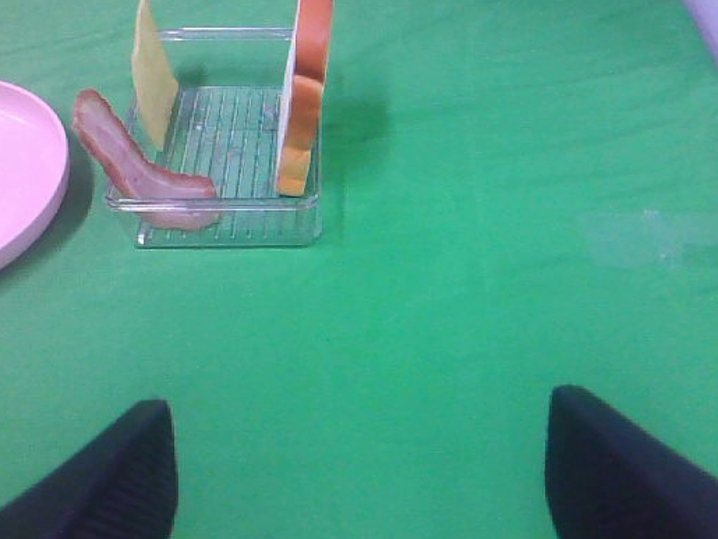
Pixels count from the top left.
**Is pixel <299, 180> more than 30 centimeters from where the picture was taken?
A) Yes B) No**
A

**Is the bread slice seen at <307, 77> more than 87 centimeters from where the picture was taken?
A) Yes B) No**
B

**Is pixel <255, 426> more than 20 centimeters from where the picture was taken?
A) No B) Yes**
B

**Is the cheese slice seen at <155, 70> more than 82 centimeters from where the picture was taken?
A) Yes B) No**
B

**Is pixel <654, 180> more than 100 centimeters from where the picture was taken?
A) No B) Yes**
A

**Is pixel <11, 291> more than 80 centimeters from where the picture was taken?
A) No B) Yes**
A

